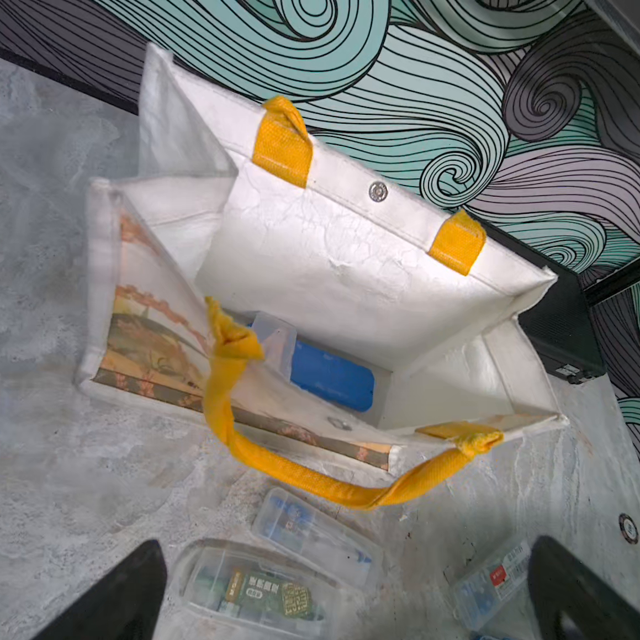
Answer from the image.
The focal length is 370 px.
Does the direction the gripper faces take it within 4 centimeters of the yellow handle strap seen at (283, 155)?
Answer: no
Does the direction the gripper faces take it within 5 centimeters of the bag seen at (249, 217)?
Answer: no
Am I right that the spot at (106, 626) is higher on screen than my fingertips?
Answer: No.
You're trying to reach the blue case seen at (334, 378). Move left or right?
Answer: Left, that's it.
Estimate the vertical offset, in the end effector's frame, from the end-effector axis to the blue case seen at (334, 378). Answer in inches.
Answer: Go 5.2 inches down.
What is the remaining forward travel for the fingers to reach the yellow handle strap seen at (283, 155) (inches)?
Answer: 8.4 inches along the approach axis.
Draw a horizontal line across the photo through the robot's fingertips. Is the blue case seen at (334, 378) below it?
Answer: No.
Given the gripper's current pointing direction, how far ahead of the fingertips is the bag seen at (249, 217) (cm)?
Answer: 21.0 centimeters from the fingertips.
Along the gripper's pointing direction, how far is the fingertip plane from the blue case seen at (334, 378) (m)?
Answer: Around 0.280 meters to go.
